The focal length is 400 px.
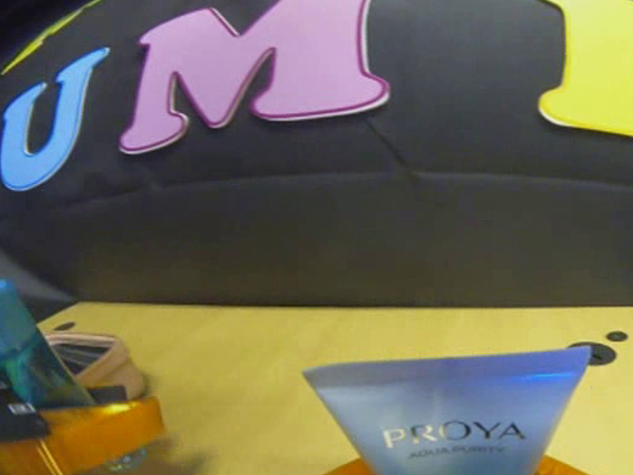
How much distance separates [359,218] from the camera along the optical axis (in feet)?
1.53

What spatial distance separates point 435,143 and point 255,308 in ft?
1.20

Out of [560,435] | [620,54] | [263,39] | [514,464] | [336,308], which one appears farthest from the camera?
[336,308]

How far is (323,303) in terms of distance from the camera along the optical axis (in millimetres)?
536

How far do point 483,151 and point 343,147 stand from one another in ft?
0.51

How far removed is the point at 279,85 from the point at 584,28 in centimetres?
35.8

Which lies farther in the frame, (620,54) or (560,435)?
(620,54)

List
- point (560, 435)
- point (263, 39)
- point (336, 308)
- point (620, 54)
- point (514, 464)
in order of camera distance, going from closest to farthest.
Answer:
1. point (514, 464)
2. point (560, 435)
3. point (620, 54)
4. point (263, 39)
5. point (336, 308)

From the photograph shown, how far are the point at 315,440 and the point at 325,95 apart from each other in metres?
0.39

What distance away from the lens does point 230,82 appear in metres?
0.45

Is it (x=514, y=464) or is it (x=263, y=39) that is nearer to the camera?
(x=514, y=464)

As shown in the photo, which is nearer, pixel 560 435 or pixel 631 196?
pixel 560 435

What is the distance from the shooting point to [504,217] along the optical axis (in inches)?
16.19

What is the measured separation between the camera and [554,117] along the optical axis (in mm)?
355

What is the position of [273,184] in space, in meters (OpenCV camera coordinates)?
(-0.056, -0.074, 0.481)

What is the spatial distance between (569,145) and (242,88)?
391 millimetres

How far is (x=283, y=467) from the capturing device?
0.799 ft

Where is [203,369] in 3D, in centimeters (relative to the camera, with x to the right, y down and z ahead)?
(-14.1, 16.1, 42.0)

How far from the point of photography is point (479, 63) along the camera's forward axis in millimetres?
366

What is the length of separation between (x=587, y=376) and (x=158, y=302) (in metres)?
0.65

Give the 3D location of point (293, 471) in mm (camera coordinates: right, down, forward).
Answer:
(-31, 186, 237)

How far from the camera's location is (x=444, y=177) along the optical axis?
0.42 m

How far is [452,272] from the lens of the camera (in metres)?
0.46
